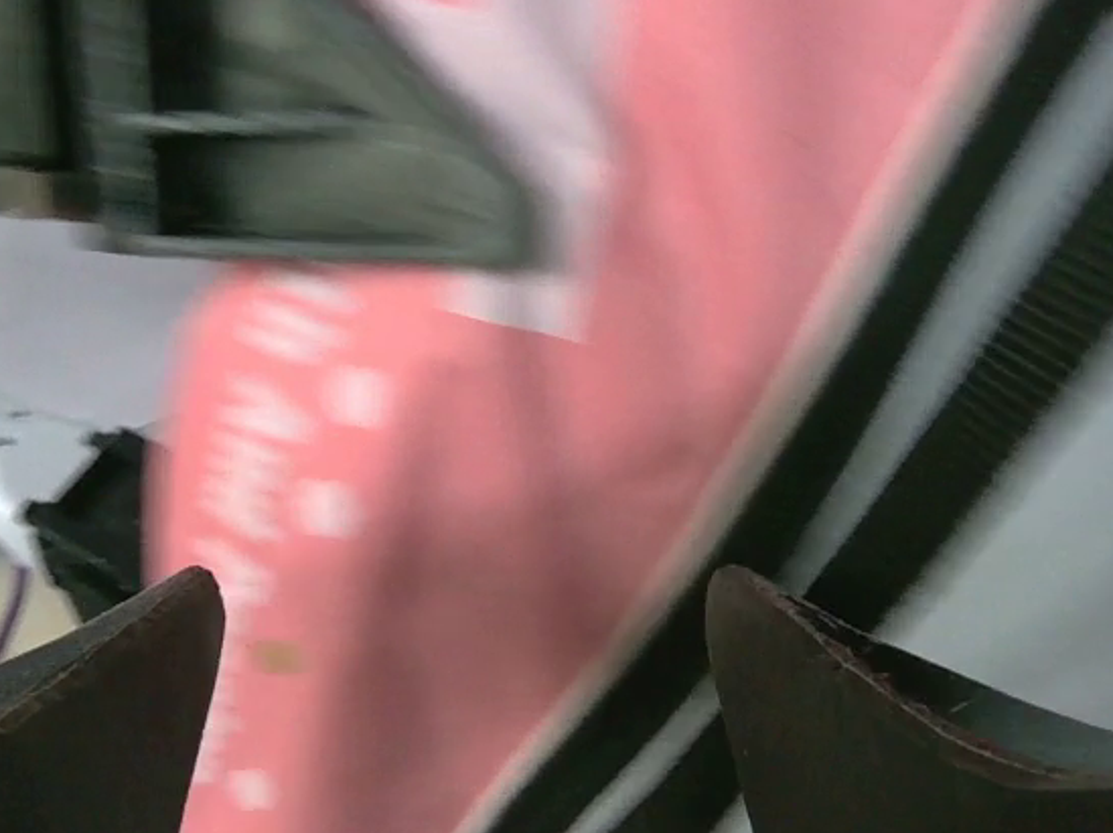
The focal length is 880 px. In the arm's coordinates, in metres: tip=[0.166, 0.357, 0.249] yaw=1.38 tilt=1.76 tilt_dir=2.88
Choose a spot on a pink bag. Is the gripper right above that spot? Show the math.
Pink bag: pixel (471, 442)
Spot straight below the gripper: (528, 716)
Gap right in the image: about 0.006 m (measured in the arm's xy plane; from this camera angle, the point appears left of the landing spot)
Gap up in the image: about 0.023 m
Image right, in the arm's axes = (cos(yaw), sin(yaw)) = (cos(1.38), sin(1.38)) = (0.190, 0.982)
Image up, in the arm's axes = (-sin(yaw), cos(yaw)) = (-0.982, 0.190)
Move = gap right * image right + gap up * image up = 0.006 * (0.190, 0.982) + 0.023 * (-0.982, 0.190) = (-0.021, 0.010) m
Target = tip + move = (0.166, 0.357) + (-0.021, 0.010) = (0.145, 0.367) m
Length of the move = sqrt((-0.021)^2 + 0.010^2) = 0.023 m
Lined up (within 0.02 m)? 0.023 >= 0.02, so no
